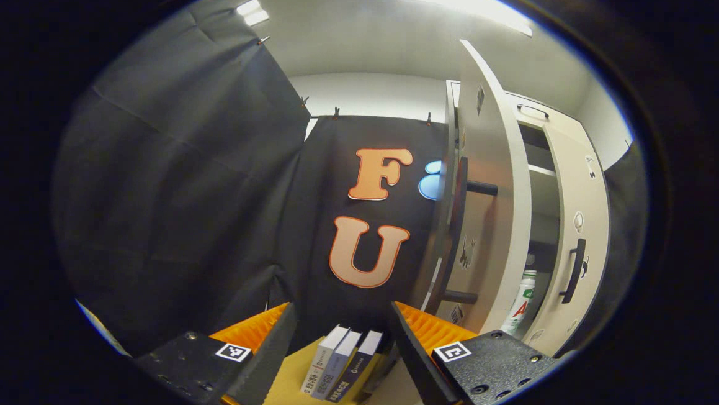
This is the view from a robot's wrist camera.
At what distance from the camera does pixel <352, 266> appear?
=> 0.783m
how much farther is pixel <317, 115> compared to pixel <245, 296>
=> 0.561m
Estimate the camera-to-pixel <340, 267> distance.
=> 0.792m
